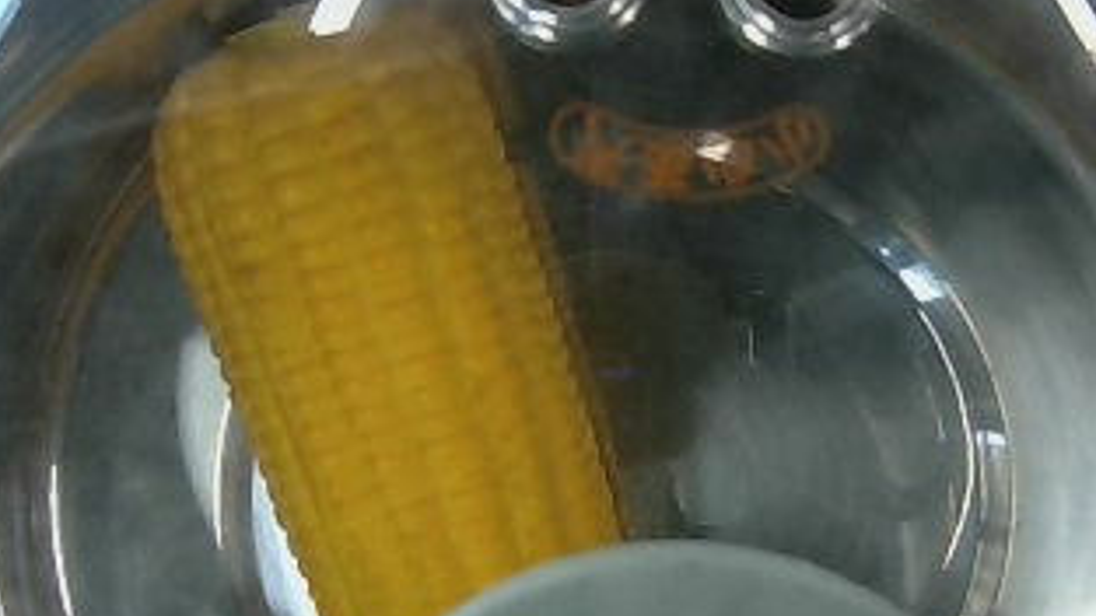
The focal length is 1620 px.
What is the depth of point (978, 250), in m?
0.258
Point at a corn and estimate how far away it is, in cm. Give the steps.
Pixel: (341, 190)
Edge pixels: (233, 387), (556, 272)
Size in pixels = sqrt((556 - 233)**2 + (387 - 272)**2) = 343 px
Actual size ~ 4.8 cm
Depth = focal length * actual size / size in pixels = 1620 * 4.8 / 343 = 22.7 cm
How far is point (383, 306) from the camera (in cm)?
21.8
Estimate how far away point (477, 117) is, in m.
0.220
